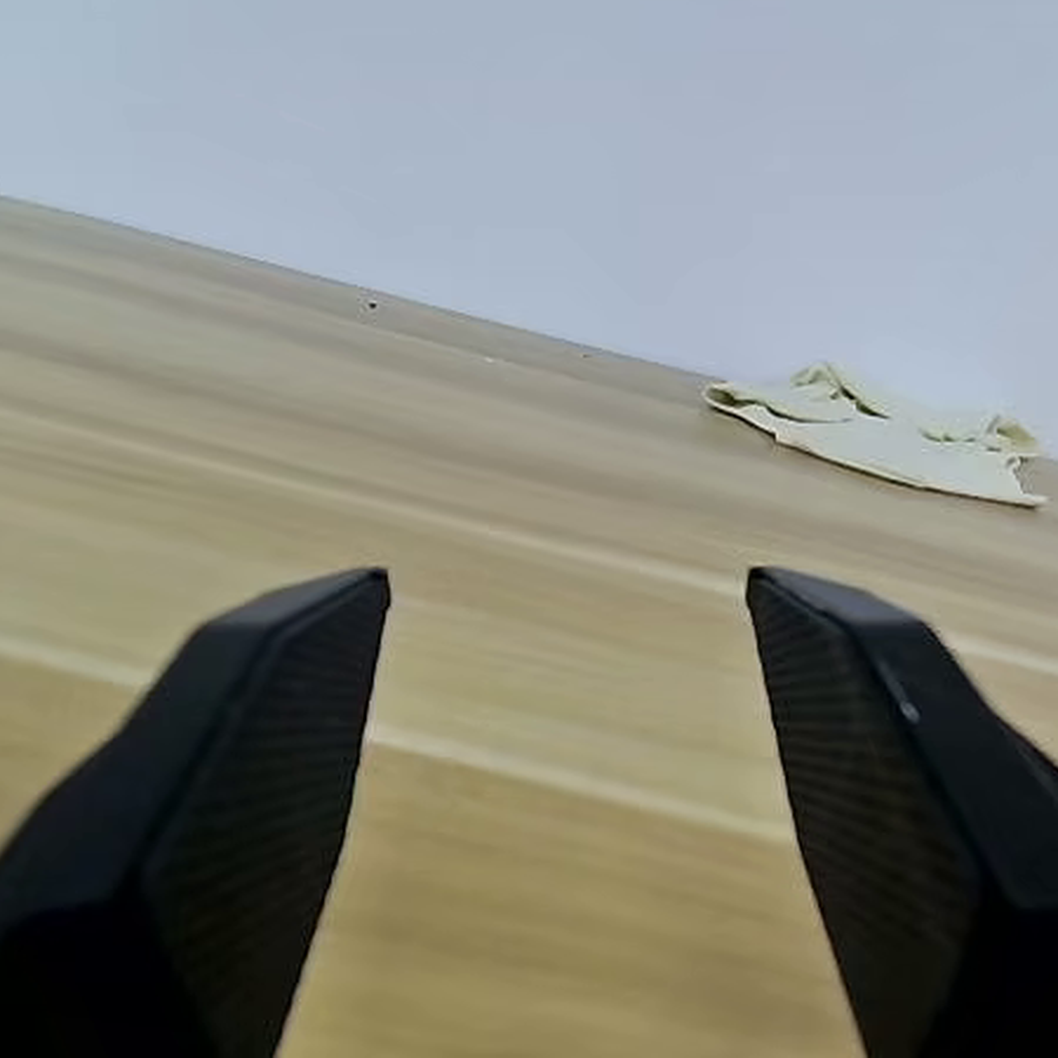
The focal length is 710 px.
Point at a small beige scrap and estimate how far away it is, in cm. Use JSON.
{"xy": [826, 412], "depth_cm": 52.6}
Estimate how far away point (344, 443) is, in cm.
31.6
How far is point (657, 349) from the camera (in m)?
0.578
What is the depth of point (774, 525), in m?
0.348
